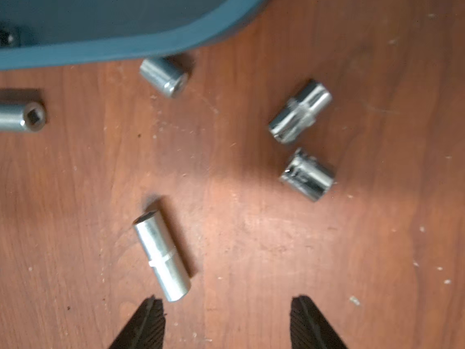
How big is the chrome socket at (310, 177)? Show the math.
Physical size ~ 2.2 cm
Edges: (288, 162), (328, 189)
Size in pixels = sqrt((328 - 288)**2 + (189 - 162)**2) = 48 px
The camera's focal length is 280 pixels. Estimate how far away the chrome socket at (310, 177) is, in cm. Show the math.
Distance = focal length * physical size / size in pixels = 280 * 2.2 / 48 = 12.8 cm
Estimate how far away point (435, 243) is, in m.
0.142
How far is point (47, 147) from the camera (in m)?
0.169
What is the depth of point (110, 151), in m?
0.162
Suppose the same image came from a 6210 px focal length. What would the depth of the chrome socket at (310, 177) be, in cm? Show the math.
Distance = focal length * physical size / size in pixels = 6210 * 2.2 / 48 = 284.6 cm
